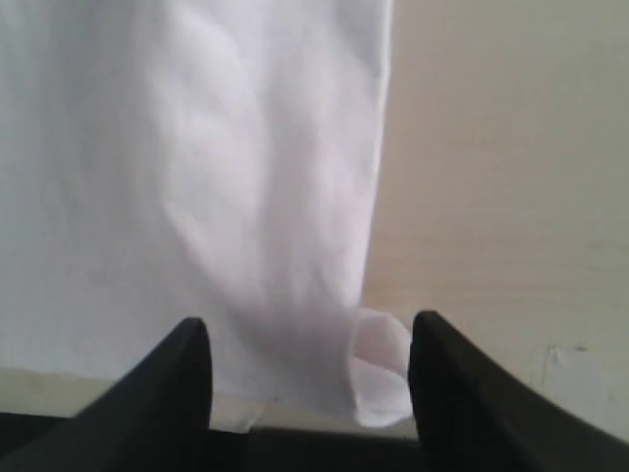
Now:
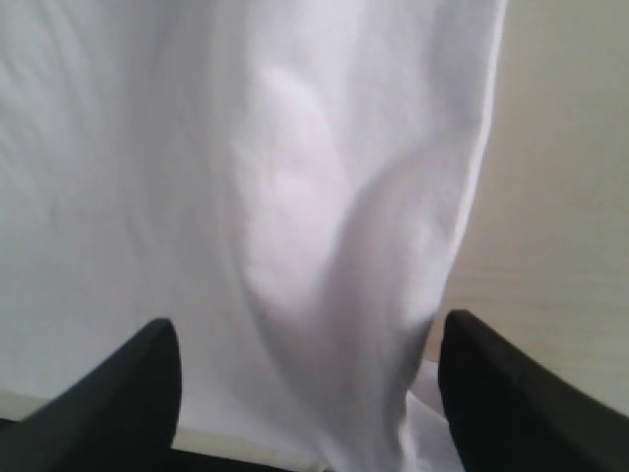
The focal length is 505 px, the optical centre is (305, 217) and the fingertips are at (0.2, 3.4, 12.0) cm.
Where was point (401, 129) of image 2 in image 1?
[311, 74]
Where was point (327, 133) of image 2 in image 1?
[243, 78]
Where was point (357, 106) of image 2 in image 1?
[270, 50]
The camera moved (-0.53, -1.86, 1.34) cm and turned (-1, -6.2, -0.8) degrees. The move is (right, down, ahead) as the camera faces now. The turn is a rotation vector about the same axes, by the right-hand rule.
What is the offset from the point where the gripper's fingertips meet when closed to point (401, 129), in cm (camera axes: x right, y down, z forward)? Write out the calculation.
In image 1: (311, 74)
Lens distortion: small
Without the rotation = (311, 74) rotated by (1, 6.2, 0.8) degrees = (368, 64)
Parallax in y = 64 - 129 = -65 px
Pixels from centre = 64 - 217 = -153 px
Depth = (focal length · move down - pixels from centre · move ahead) / parallax = (505 · (-1.86) - (-153) · 1.34) / (-65) = (-939.3 - (-205.02)) / (-65) = -734.28 / (-65) = 11.3 cm
Right of the camera = (x - centre x) · depth / focal length = (401 - 305) · 11.3 / 505 = 2.1 cm
Down from the camera = (y - centre y) · depth / focal length = (129 - 217) · 11.3 / 505 = -2.0 cm
From the fingertips = (right, down, depth) - fingertips = (2.1, -2.0, 11.3) - (0.2, 3.4, 12.0) = (1.9, -5.4, -0.7) cm
Between the fingers? no
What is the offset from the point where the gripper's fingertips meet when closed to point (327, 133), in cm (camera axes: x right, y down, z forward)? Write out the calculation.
In image 1: (243, 78)
Lens distortion: small
Without the rotation = (243, 78) rotated by (1, 6.2, 0.8) degrees = (300, 69)
Parallax in y = 69 - 133 = -64 px
Pixels from centre = 69 - 217 = -148 px
Depth = (focal length · move down - pixels from centre · move ahead) / parallax = (505 · (-1.86) - (-148) · 1.34) / (-64) = (-939.3 - (-198.32)) / (-64) = -740.98 / (-64) = 11.6 cm
Right of the camera = (x - centre x) · depth / focal length = (327 - 305) · 11.6 / 505 = 0.5 cm
Down from the camera = (y - centre y) · depth / focal length = (133 - 217) · 11.6 / 505 = -1.9 cm
From the fingertips = (right, down, depth) - fingertips = (0.5, -1.9, 11.6) - (0.2, 3.4, 12.0) = (0.3, -5.3, -0.4) cm
Between the fingers? no
